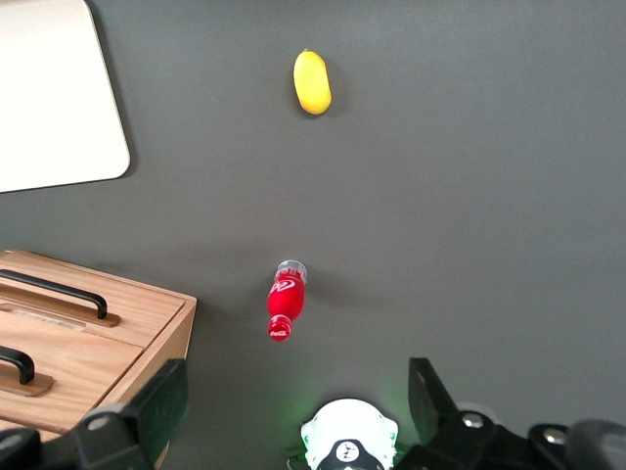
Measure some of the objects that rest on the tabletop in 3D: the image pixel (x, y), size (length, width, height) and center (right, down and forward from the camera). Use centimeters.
1. red Coca-Cola bottle: [286, 297]; [5.0, 4.8, 16.9]; [-3.6, 8.5, 56.5] cm

